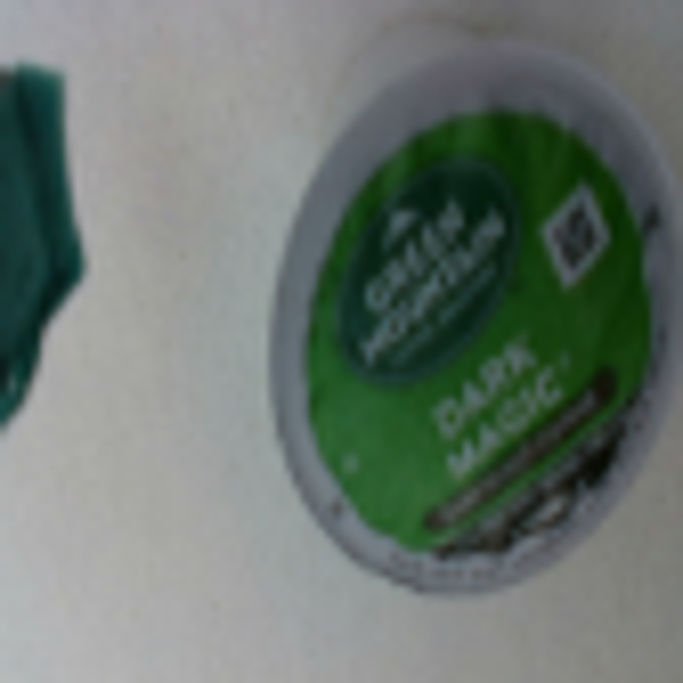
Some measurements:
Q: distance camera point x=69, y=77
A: 29.9 cm
